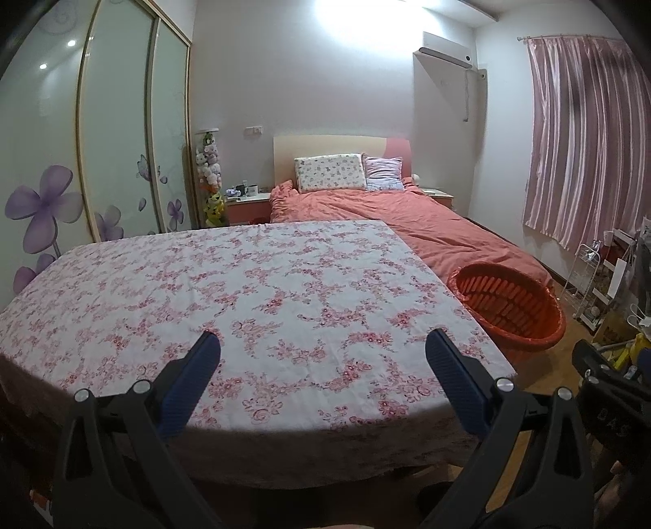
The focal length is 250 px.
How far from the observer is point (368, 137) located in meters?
2.356

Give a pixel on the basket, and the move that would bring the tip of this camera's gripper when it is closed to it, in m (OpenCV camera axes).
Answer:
(509, 309), offset (0.465, 0.076, 0.367)

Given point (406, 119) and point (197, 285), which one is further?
point (406, 119)

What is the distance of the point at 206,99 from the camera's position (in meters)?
1.912

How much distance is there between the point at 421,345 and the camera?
29.3 cm

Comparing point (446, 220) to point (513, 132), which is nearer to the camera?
point (446, 220)

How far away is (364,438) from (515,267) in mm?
1212

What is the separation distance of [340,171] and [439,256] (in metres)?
1.516

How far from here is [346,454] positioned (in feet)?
0.727

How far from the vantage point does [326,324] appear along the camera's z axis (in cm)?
33.3

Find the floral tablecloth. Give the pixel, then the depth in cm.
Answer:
(244, 301), 37.2 cm

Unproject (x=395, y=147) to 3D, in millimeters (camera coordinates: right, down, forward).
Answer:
(770, -1284, 2427)

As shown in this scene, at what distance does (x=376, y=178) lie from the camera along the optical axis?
2.369 meters

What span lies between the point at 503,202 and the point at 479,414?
128.17 inches

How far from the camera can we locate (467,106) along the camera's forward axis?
92.66 inches

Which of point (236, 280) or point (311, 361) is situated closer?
point (311, 361)

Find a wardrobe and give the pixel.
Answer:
(114, 134)

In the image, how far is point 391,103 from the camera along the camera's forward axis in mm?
2261

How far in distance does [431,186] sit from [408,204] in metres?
1.163

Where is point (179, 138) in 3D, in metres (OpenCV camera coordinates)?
(-1.349, -1.187, 1.837)
